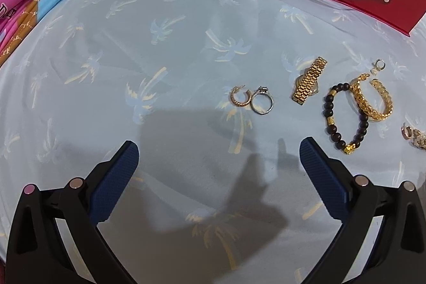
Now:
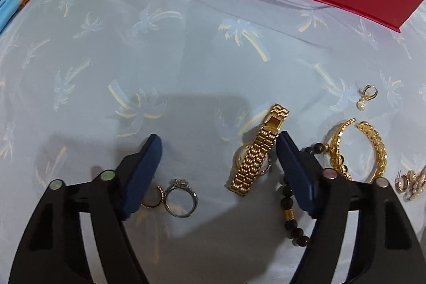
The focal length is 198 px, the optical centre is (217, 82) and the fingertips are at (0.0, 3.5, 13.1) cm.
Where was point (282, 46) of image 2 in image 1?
[321, 27]
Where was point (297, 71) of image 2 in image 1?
[331, 43]
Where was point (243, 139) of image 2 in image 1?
[300, 73]
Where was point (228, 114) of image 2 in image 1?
[290, 58]
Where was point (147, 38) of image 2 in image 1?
[231, 9]
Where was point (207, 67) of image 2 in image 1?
[275, 31]
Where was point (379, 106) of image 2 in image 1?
[387, 77]
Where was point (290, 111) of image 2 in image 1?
[328, 62]
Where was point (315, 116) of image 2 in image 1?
[343, 68]
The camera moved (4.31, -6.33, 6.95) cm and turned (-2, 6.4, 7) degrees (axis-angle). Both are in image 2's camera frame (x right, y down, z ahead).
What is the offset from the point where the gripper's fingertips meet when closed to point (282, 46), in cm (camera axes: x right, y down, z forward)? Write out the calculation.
In image 1: (321, 27)
Lens distortion: too large to triangulate
Estimated depth ≈ 17.2 cm
Right of the camera ≈ 5.9 cm
Down from the camera ≈ -3.3 cm
Offset = (right, down, depth) - fingertips = (5.9, -3.3, 17.2) - (0.0, 3.5, 13.1) = (5.9, -6.8, 4.1) cm
Between the fingers? no
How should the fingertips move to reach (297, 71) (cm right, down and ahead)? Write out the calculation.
In image 1: (331, 43)
Lens distortion: too large to triangulate
Estimated depth ≈ 15.7 cm
Right of the camera ≈ 6.7 cm
Down from the camera ≈ -0.9 cm
Offset = (right, down, depth) - fingertips = (6.7, -0.9, 15.7) - (0.0, 3.5, 13.1) = (6.7, -4.4, 2.6) cm
Between the fingers? no
